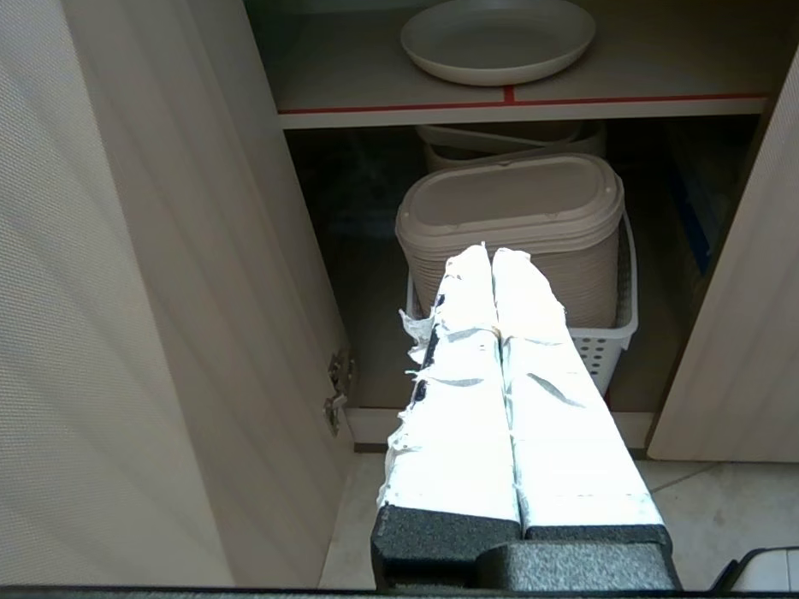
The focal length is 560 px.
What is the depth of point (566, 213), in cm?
54.2
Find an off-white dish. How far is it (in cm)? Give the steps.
Location: (498, 39)
Opposite edges: (401, 39), (592, 39)
Size in pixels = 592 - 401 = 191 px
True size: about 19.7 cm
Depth = focal length * true size / size in pixels = 560 * 19.7 / 191 = 57.8 cm
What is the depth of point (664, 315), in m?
0.776
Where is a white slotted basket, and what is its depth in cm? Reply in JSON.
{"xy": [600, 343], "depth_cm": 61.6}
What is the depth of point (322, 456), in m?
0.653
